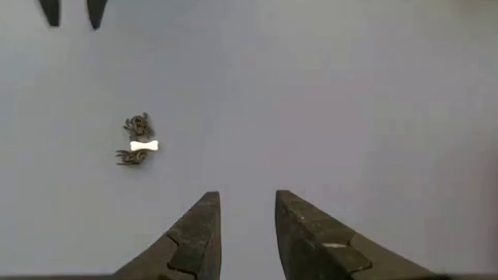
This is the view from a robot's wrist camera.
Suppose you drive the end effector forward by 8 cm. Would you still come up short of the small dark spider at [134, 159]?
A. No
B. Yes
B
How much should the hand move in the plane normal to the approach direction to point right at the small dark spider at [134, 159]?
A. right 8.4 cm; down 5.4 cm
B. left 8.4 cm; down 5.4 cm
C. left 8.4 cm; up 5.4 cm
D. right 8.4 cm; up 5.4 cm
B
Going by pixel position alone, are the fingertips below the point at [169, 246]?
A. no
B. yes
A
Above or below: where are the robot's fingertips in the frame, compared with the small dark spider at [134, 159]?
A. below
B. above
A
